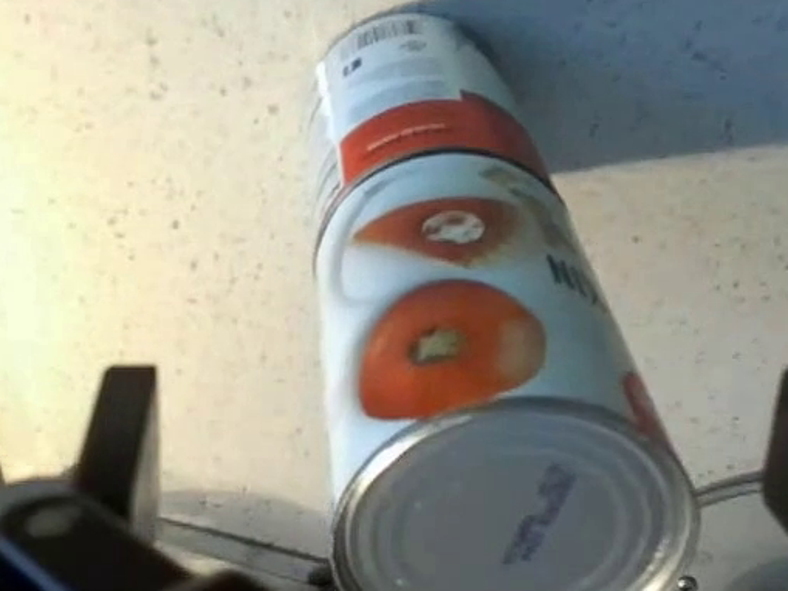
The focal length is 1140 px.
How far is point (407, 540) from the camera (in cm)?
23.5
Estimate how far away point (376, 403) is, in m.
0.235
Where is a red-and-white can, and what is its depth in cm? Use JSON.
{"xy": [516, 506], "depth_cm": 23.0}
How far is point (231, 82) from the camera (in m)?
0.415
